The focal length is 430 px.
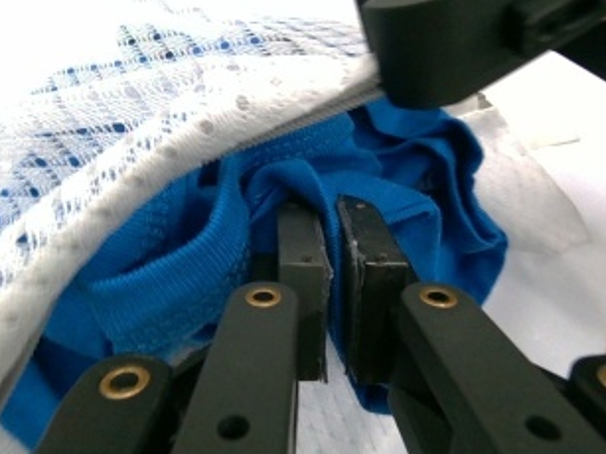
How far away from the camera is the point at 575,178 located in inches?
9.89

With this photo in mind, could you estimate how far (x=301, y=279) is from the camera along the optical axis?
0.265 ft

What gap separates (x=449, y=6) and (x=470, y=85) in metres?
0.018

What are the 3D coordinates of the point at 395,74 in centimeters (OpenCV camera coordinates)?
(2.0, -3.3, 9.2)

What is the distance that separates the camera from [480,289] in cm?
16.2

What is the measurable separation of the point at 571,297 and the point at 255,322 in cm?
19.2

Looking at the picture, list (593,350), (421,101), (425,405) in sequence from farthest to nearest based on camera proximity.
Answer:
(593,350) > (421,101) > (425,405)

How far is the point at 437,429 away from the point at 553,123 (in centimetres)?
26.1

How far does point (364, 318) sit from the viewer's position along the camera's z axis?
8.0 centimetres

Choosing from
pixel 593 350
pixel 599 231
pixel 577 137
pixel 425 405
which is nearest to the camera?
pixel 425 405

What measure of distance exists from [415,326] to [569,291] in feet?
0.577

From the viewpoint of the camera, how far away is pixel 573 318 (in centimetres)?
20.0

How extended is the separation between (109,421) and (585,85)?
356 mm

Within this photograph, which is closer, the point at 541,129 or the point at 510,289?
the point at 510,289

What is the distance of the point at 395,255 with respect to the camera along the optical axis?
0.081m

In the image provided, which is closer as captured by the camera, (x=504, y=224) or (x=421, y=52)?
(x=421, y=52)

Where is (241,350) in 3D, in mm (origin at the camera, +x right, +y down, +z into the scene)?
(-9, 18, 62)

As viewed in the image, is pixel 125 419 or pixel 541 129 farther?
pixel 541 129

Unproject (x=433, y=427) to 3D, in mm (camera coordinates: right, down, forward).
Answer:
(21, 32, 70)

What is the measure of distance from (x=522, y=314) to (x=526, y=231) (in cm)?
4.5

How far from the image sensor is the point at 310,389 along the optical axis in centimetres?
14.7

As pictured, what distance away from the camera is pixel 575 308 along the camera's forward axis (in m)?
0.203

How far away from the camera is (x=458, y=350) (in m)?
0.062
